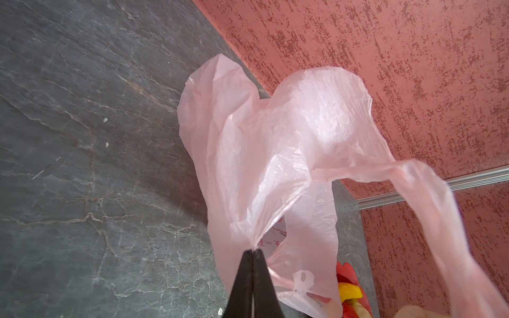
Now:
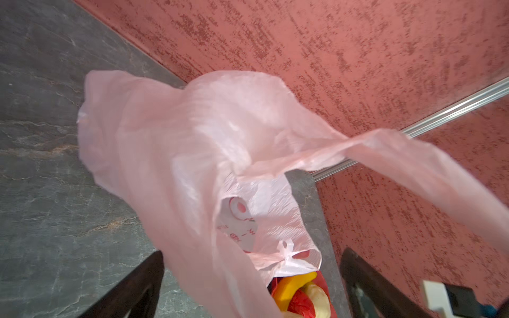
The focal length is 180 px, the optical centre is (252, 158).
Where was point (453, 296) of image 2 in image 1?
moved
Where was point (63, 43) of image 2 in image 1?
[195, 41]
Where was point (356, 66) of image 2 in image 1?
[433, 96]
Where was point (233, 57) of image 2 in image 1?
hidden
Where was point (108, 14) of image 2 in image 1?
[221, 25]
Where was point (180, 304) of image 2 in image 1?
hidden
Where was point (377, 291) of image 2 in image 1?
on the gripper
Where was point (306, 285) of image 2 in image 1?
[352, 302]
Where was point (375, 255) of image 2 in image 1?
[425, 305]
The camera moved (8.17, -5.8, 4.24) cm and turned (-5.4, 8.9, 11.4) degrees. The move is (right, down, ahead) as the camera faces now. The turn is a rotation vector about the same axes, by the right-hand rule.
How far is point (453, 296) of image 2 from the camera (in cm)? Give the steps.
In image 1: it moved, so can't triangulate
Estimated depth ≈ 21.6 cm
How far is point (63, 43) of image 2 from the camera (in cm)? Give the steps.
In image 1: (195, 41)
Lens distortion: small, but non-square pixels can throw off triangulation
Estimated depth ≈ 28.7 cm
